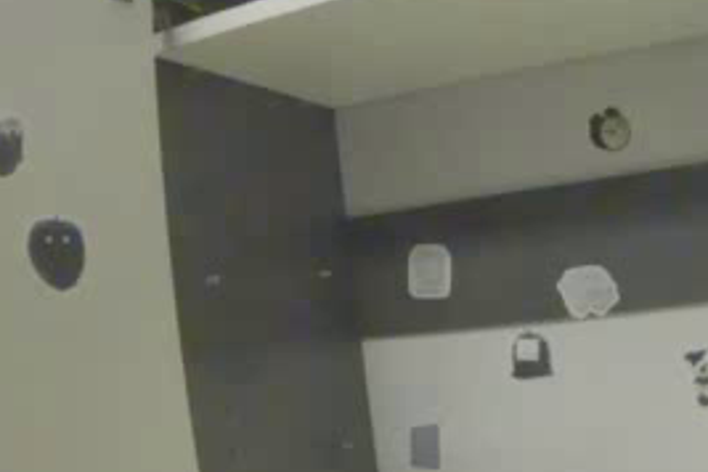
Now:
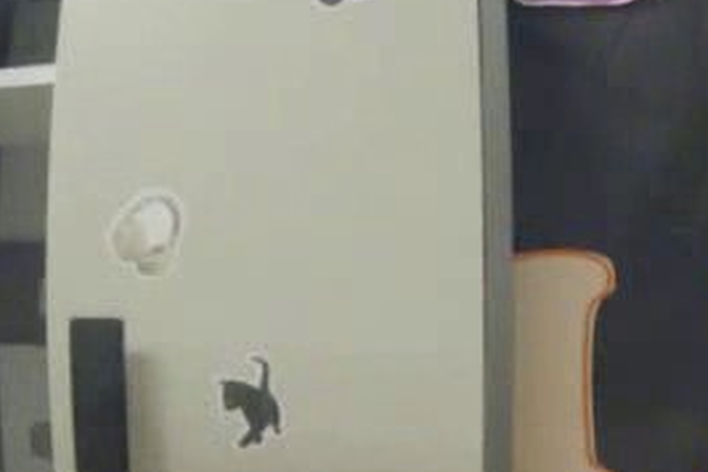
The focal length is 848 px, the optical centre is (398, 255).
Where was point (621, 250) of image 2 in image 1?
out of view
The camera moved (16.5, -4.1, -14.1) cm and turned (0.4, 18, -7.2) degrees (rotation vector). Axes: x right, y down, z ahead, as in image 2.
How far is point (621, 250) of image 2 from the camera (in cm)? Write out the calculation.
Same point in image 1: out of view, so can't triangulate
Estimated depth ~ 89.8 cm
